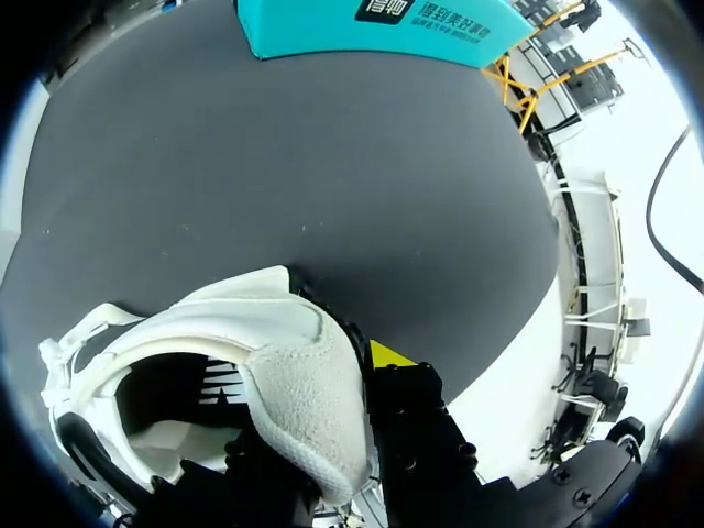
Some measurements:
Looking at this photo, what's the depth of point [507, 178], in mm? About 254 mm.
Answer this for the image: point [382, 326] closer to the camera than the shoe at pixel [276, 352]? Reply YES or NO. NO.
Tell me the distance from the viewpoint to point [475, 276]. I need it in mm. About 217 mm.
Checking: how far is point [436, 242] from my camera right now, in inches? About 8.0 in.
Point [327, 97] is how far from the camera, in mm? About 177 mm.
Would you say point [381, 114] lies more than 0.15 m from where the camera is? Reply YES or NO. YES.
